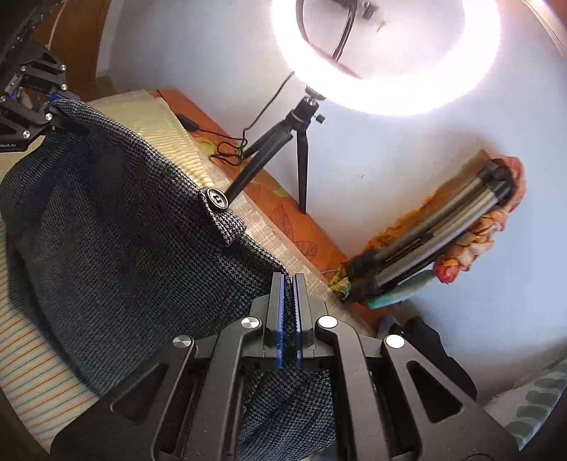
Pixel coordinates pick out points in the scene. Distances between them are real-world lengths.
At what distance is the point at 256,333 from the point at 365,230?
0.29m

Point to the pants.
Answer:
(124, 248)

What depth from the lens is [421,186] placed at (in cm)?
24.6

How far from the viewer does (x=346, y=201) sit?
329 millimetres

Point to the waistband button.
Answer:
(217,200)

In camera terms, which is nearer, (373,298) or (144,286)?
(144,286)

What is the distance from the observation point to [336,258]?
365 millimetres

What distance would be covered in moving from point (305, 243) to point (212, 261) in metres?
0.25

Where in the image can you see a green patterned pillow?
(532,404)

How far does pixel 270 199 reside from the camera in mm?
371

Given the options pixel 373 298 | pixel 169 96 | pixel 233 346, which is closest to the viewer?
pixel 233 346

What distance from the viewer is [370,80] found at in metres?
0.16

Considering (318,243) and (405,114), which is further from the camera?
(318,243)

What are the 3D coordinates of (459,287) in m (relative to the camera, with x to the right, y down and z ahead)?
(0.277, 0.095, 0.257)

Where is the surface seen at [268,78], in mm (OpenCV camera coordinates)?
(-28, -250, 307)

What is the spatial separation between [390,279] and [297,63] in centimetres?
28.3

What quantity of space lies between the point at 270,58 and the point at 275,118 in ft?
0.36

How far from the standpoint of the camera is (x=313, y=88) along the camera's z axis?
0.20 m

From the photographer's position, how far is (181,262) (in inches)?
4.30

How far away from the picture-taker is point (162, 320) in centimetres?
10.5
